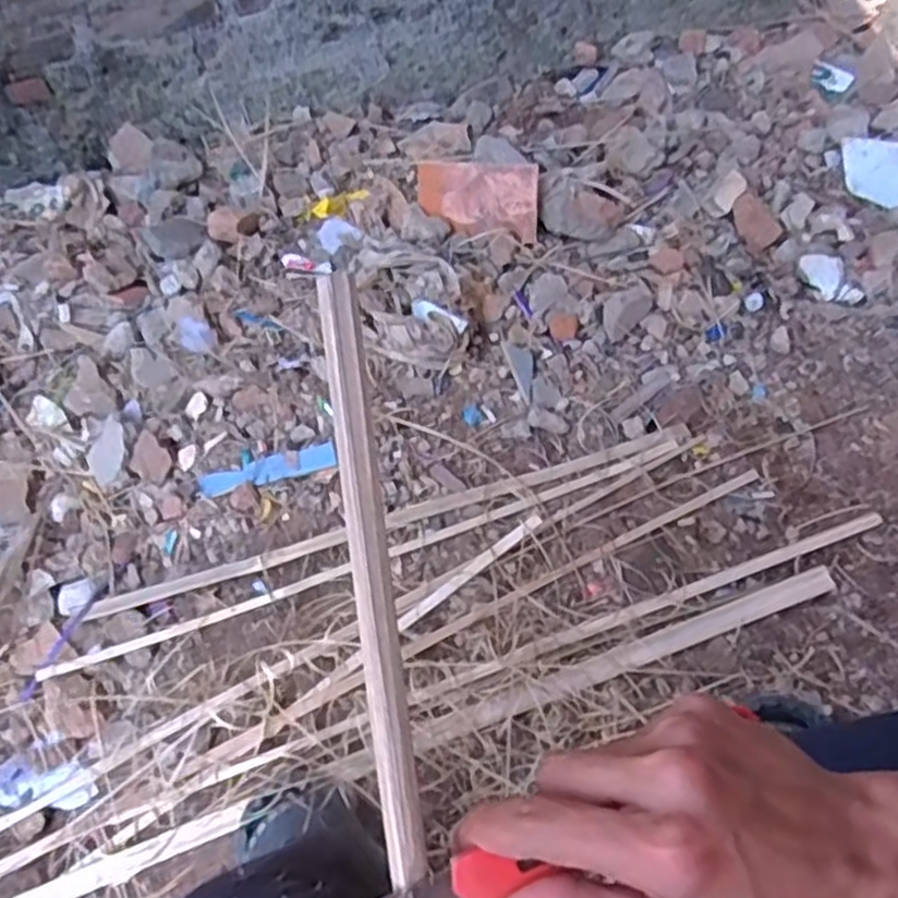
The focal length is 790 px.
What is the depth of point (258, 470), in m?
1.113
